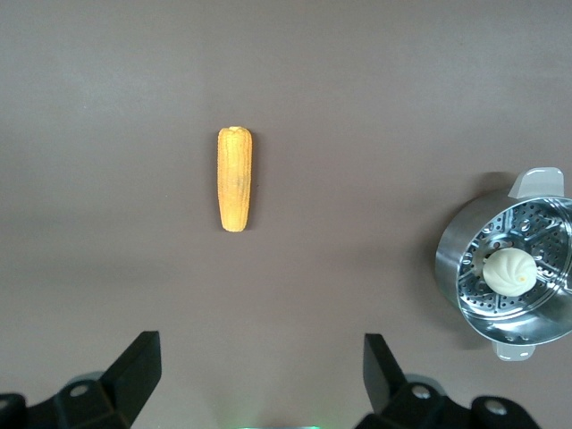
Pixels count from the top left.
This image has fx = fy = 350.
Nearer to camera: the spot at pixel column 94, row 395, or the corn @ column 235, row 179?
That's the spot at pixel column 94, row 395.

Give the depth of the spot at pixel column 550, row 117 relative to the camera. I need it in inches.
Around 20.8 in.

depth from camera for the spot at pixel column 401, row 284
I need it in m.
Approximately 0.595 m.

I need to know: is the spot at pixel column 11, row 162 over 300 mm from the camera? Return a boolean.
true

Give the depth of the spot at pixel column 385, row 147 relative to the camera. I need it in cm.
It's about 53.5 cm away.

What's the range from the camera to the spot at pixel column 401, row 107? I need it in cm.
Its depth is about 52.0 cm.

